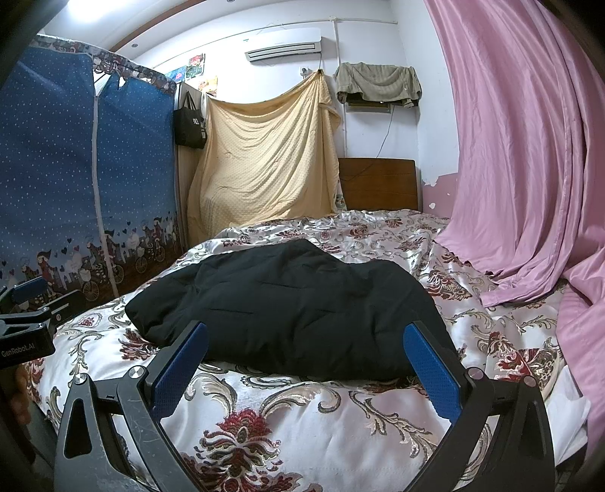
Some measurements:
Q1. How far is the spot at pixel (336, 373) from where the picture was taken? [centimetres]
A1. ~26.6 cm

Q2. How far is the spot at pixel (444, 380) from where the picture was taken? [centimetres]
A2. ~6.5 cm

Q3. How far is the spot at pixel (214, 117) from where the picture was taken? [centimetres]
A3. ~167.4 cm

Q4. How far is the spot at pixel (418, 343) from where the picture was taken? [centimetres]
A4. ~9.3 cm

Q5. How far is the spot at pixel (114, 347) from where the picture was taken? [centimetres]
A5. ~23.3 cm

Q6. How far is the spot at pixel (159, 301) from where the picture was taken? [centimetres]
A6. ~35.0 cm

